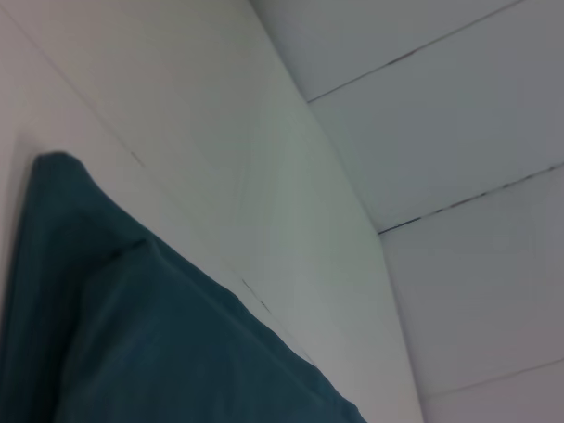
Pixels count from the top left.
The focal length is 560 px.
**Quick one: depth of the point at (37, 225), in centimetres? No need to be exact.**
24 centimetres

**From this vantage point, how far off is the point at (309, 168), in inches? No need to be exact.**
33 inches

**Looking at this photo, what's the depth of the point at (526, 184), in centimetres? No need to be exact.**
110 centimetres

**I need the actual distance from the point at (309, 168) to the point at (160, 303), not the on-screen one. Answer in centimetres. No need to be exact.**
54 centimetres

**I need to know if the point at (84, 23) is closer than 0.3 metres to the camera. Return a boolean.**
false

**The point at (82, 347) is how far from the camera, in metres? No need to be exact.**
0.23 metres

